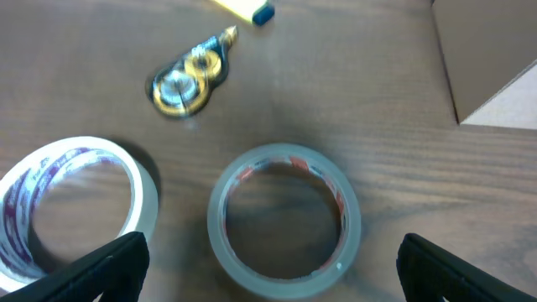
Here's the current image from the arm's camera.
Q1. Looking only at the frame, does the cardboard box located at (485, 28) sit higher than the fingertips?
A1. yep

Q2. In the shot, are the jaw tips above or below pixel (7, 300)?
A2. above

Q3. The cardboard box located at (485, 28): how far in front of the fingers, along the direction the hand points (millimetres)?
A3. 130 mm

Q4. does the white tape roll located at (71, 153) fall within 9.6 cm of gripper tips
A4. nope

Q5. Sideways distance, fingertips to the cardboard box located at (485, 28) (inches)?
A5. right by 5.7 in

